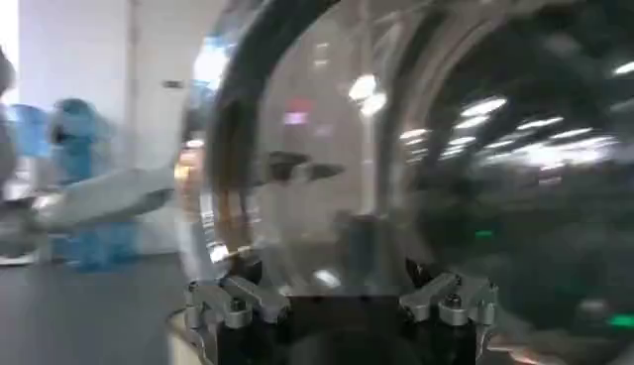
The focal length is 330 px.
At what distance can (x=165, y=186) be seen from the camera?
2.203ft
